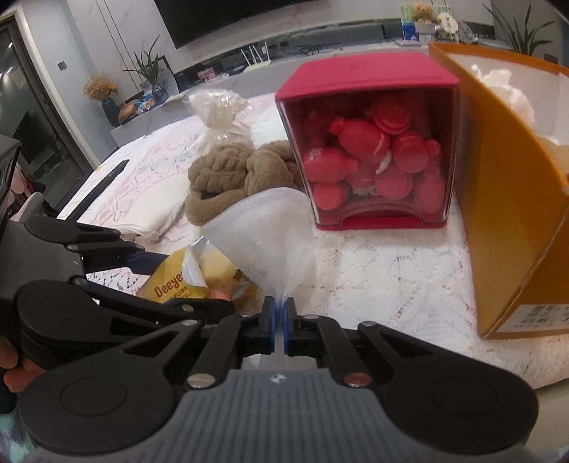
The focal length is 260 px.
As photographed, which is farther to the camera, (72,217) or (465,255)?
(72,217)

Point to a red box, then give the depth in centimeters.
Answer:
(372, 142), 15.5 centimeters

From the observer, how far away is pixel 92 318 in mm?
93

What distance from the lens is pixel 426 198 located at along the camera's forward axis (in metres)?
0.171

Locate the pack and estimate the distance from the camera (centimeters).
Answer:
(191, 280), 16.6 centimeters

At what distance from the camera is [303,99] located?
5.71 inches

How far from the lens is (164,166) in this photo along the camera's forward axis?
16.97 inches

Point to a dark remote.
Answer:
(100, 189)

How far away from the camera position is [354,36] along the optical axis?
1.342 metres

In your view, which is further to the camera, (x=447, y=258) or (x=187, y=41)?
(x=187, y=41)

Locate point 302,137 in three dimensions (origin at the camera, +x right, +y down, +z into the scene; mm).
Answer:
(13, -68, 168)

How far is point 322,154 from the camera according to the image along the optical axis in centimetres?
17.3

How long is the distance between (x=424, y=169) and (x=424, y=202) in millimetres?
27

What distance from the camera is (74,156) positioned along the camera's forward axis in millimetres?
1966

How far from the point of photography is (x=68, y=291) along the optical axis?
9.8 centimetres

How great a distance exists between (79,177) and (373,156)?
117.34 inches

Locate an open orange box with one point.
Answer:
(512, 185)

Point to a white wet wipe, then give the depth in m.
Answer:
(265, 232), 0.141 m

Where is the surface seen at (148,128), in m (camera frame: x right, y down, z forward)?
(-1.178, -0.974, 1.972)

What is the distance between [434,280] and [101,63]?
292.8cm

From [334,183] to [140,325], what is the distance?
15.2 cm

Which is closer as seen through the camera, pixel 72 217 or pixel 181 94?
pixel 72 217
